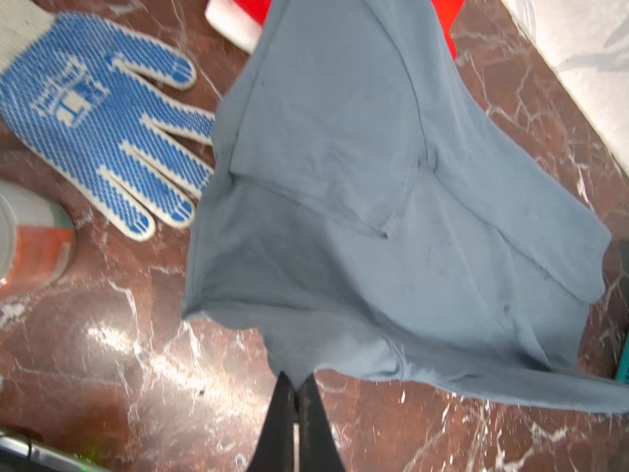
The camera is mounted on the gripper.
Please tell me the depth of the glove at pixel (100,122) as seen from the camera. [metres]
0.212 metres
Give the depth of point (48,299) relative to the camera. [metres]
0.203 metres
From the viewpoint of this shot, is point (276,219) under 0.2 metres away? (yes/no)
no
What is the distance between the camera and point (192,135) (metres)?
0.236 metres
